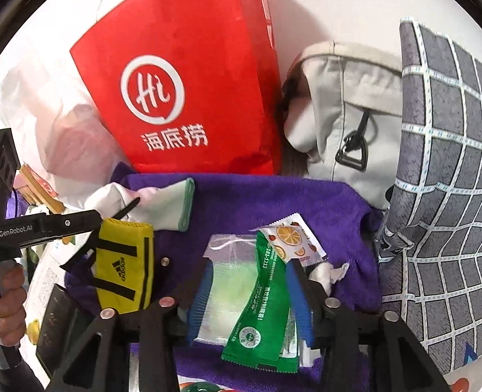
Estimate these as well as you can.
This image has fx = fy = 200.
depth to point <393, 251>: 0.138 m.
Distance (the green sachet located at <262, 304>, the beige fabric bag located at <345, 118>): 0.184 m.
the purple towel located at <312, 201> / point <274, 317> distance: 0.125 m.
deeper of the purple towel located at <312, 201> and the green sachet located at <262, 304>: The purple towel.
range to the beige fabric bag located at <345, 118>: 0.172 m.
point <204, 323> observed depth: 0.140 m.
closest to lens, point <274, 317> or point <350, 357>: Point <350, 357>.
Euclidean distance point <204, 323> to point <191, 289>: 0.086 m.
